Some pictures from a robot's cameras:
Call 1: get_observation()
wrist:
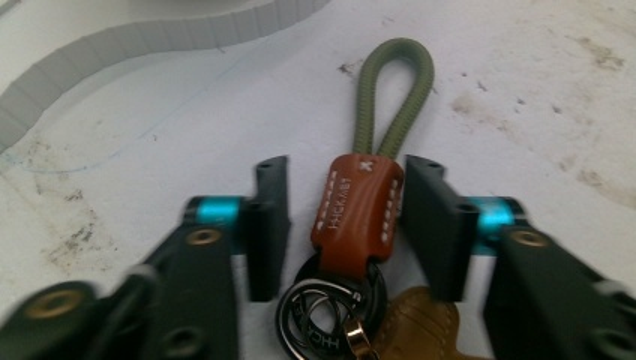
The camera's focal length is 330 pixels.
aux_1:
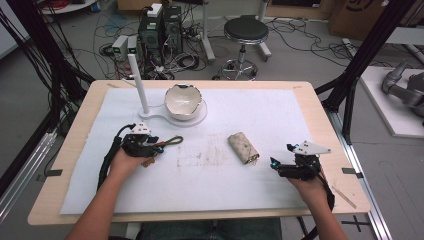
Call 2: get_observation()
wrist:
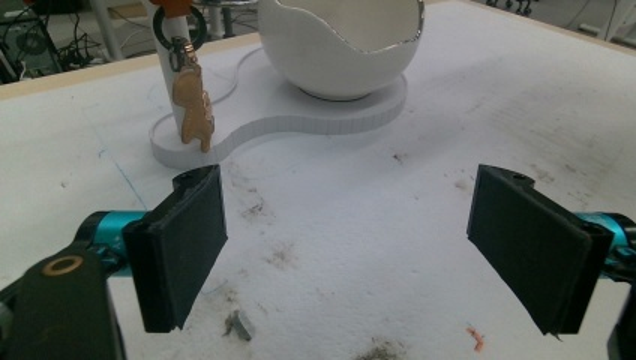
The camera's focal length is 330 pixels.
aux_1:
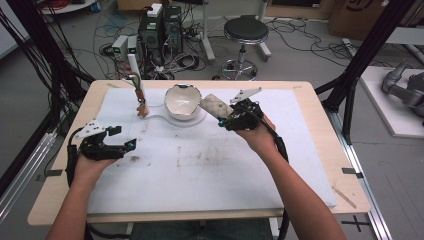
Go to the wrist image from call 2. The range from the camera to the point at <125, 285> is 16.4 cm.
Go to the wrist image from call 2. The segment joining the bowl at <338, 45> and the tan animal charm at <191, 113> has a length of 11.0 cm.
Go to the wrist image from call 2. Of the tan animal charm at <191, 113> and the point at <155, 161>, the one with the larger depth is the point at <155, 161>.
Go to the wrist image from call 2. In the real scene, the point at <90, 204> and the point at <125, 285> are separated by 6.8 cm, point to point.
